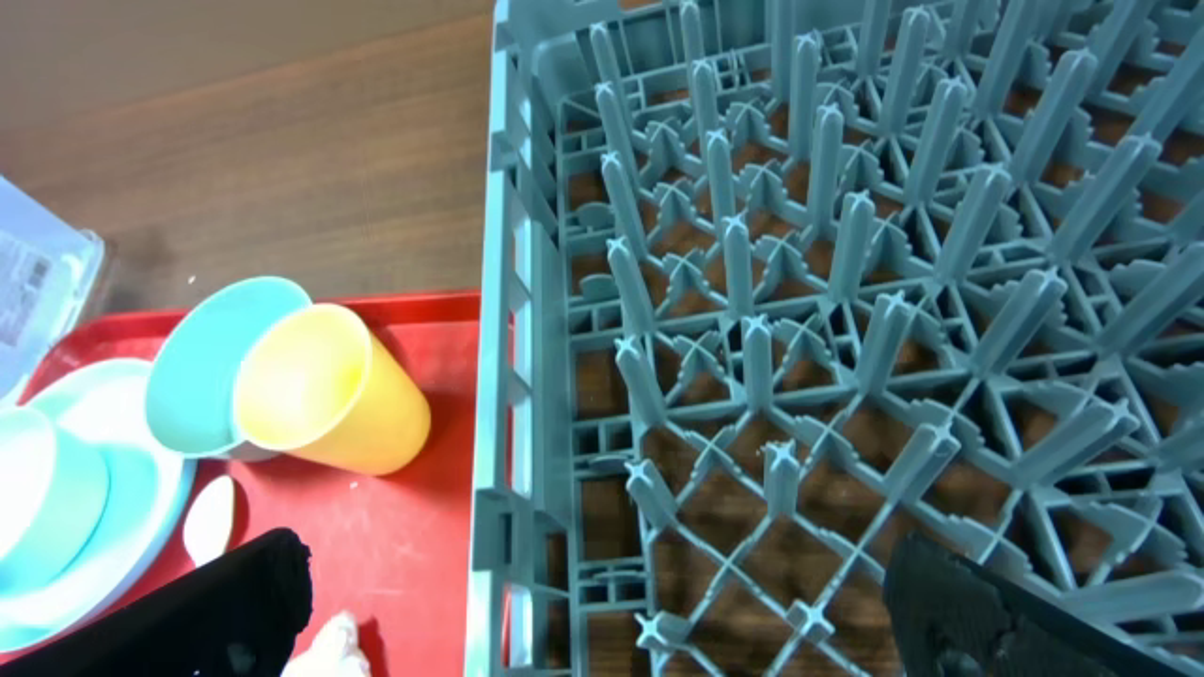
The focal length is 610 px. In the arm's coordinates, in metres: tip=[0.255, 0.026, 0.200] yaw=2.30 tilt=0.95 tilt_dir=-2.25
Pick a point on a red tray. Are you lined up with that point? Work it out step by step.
Red tray: at (382, 525)
Going straight down, the gripper lands at: (703, 634)
Error right in the image ≈ -0.175 m
Error up in the image ≈ 0.057 m
Image right, in the arm's axes = (cos(yaw), sin(yaw)) = (cos(2.30), sin(2.30)) = (-0.666, 0.746)
Image up, in the arm's axes = (-sin(yaw), cos(yaw)) = (-0.746, -0.666)
Move = error right * image right + error up * image up = -0.175 * (-0.666, 0.746) + 0.057 * (-0.746, -0.666) = (0.074, -0.169) m
Goal = tip + move = (0.255, 0.026) + (0.074, -0.169) = (0.329, -0.143) m
Length of the move = sqrt(0.074^2 + (-0.169)^2) = 0.184 m
Lined up (within 0.02 m)? 0.184 >= 0.02, so no
